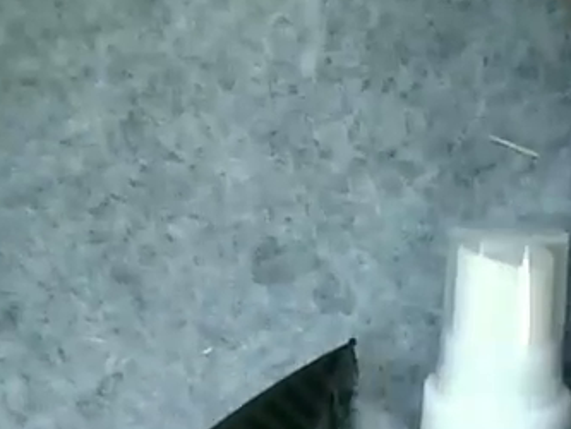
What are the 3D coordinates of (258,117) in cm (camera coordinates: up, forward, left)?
(1.5, 12.4, 0.4)

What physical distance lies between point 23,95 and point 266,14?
0.043 metres

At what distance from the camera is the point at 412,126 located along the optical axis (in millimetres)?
118

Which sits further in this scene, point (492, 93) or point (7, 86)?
point (7, 86)

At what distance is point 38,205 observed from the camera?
0.138 meters

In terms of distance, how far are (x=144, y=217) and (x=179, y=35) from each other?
0.099 ft

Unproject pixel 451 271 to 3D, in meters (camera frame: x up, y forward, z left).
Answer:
(-0.009, 0.120, -0.026)

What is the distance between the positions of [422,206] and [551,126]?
0.023 meters

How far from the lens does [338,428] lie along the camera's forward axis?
4.84 inches

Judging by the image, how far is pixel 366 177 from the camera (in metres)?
0.122

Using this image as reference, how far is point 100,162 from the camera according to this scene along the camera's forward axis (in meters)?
0.133

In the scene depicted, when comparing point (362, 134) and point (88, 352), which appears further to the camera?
point (88, 352)

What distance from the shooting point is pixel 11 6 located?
13.2 cm

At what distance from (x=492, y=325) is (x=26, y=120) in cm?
8.3

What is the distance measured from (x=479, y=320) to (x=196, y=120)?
0.180ft

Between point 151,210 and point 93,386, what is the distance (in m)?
0.036

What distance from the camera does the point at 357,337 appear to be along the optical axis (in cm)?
12.8

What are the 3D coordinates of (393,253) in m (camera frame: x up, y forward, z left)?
(-0.006, 0.123, -0.017)

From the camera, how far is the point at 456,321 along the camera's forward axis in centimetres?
11.2

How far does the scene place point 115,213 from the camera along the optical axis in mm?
135
